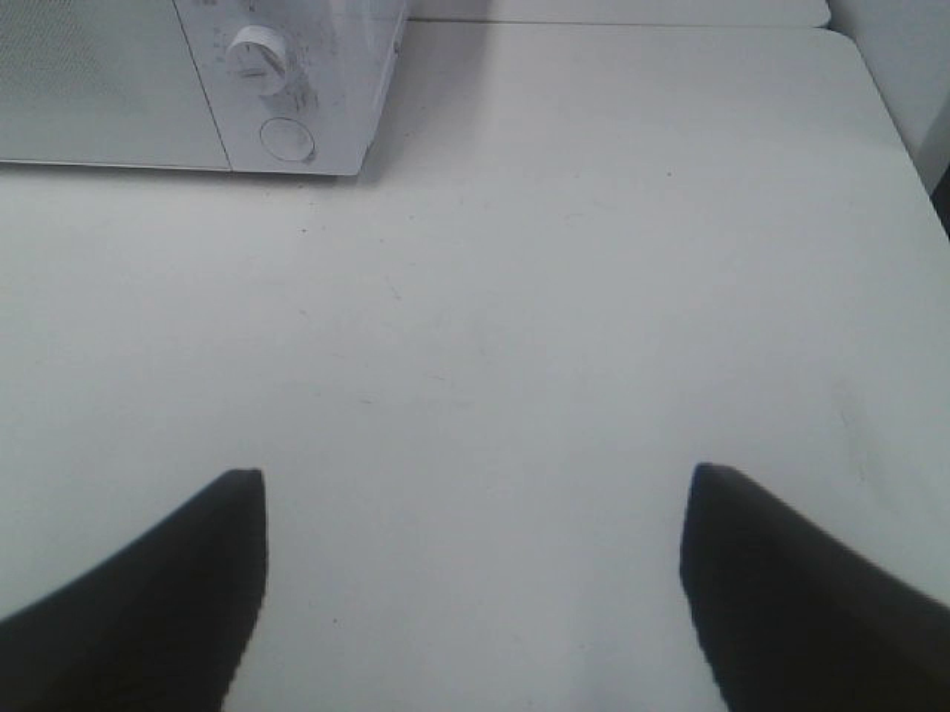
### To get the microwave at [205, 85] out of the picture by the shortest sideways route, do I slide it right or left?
left

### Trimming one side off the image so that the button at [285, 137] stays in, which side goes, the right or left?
right

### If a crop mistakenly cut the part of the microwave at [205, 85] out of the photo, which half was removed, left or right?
left

